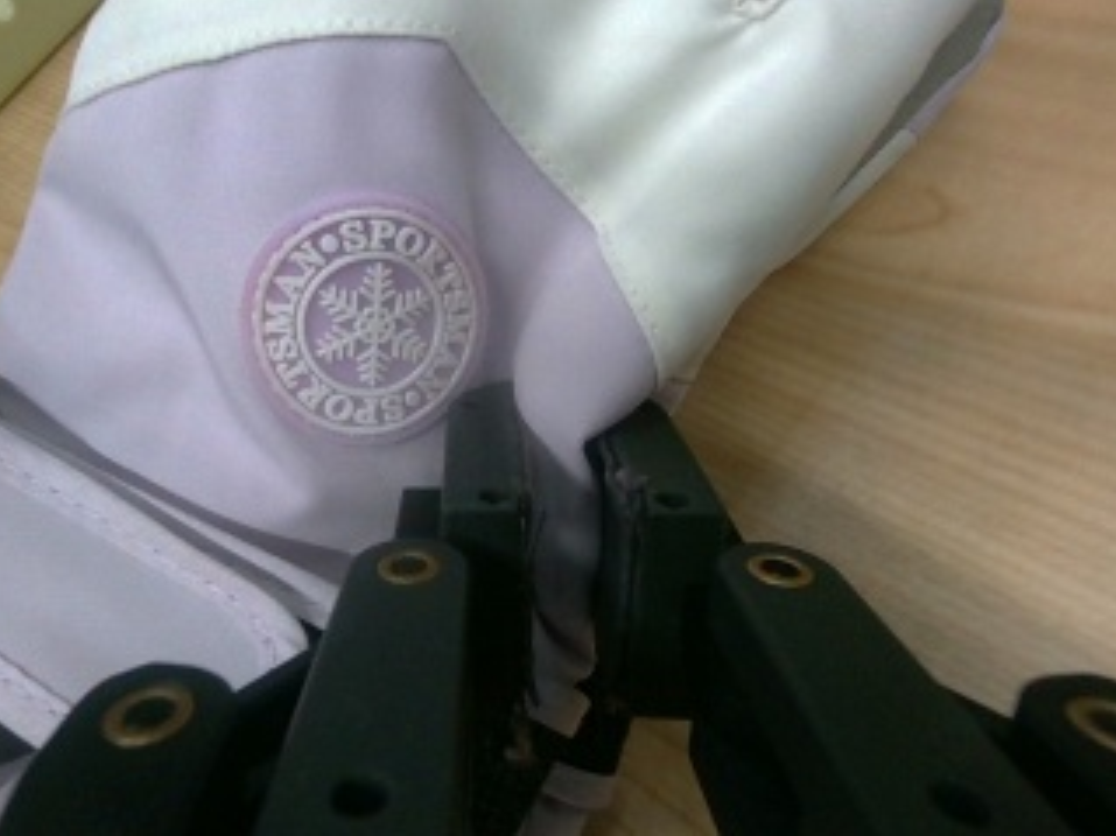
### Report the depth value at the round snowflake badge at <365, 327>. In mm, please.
93 mm.

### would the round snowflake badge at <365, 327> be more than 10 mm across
Yes.

